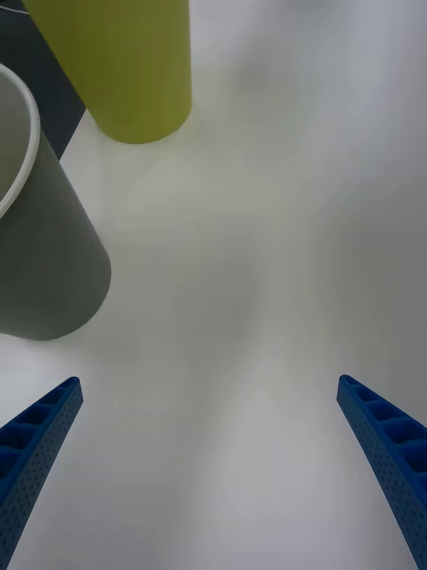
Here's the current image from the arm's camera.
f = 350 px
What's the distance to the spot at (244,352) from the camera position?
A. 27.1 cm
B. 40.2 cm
B.
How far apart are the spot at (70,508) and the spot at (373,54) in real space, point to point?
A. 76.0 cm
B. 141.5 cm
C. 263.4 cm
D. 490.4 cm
A.
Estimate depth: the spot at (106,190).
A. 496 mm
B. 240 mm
A.
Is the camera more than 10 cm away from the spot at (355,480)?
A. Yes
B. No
A.
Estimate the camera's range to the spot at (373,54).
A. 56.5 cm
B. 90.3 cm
A.
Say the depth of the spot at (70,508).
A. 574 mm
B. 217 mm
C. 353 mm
C.
